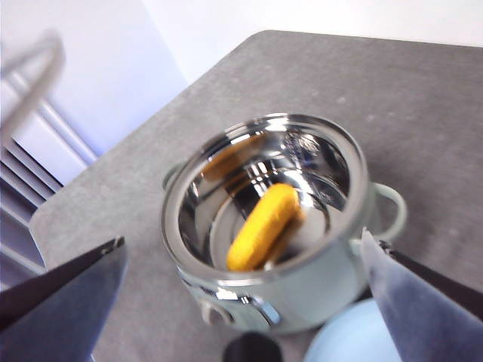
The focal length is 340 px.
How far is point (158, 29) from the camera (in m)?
1.408
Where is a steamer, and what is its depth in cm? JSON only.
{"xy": [303, 295], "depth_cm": 31.9}
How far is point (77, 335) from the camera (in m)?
0.094
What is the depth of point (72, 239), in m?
0.645
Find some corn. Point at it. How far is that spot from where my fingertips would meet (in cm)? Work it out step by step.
Where the fingertips would meet: pixel (247, 245), depth ≈ 13.4 cm
Corn: pixel (263, 225), depth ≈ 40.1 cm
Ahead = object depth − fingertip depth = 40.1 − 13.4 = 26.7 cm
Right of the fingertips ≈ 1.9 cm
Down from the fingertips ≈ 2.9 cm
Distance = √(ahead² + right² + down²) = √(26.7² + 1.9² + 2.9²) = 26.9 cm
